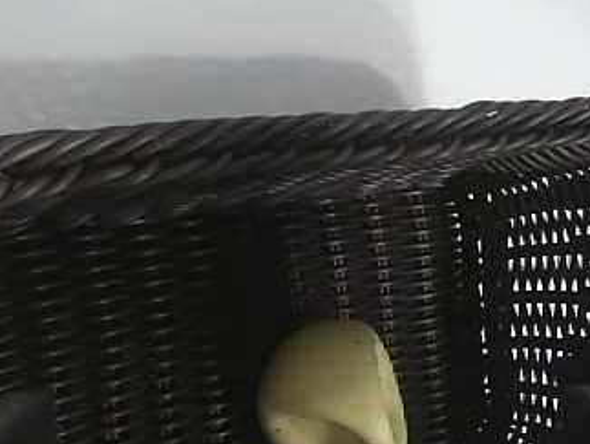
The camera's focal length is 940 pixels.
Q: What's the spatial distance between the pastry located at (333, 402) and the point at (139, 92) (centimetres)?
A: 13.1 cm
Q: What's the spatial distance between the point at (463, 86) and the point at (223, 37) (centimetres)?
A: 11.8 cm
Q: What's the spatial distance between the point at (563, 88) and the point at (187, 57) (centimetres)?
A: 19.4 cm
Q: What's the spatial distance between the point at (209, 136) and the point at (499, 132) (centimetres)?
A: 9.5 cm
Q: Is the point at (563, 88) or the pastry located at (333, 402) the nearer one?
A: the pastry located at (333, 402)
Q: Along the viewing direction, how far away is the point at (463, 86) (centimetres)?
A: 41.5 cm
